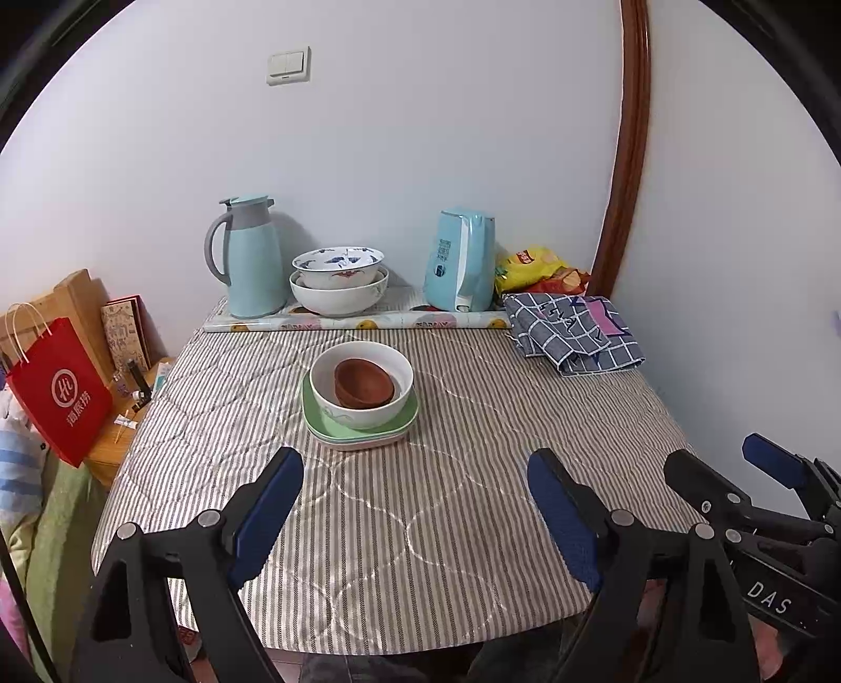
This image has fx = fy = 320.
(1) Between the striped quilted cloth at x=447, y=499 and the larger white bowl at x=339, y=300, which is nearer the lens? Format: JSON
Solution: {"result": "striped quilted cloth"}
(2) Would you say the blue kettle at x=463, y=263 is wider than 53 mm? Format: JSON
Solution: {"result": true}
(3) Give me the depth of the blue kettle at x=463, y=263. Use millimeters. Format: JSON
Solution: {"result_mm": 569}
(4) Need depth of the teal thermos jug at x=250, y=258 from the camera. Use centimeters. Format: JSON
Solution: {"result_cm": 52.4}
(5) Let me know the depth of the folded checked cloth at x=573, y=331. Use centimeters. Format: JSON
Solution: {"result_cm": 56.6}
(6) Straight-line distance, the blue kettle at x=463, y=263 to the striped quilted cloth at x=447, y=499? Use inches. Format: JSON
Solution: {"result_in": 16.3}
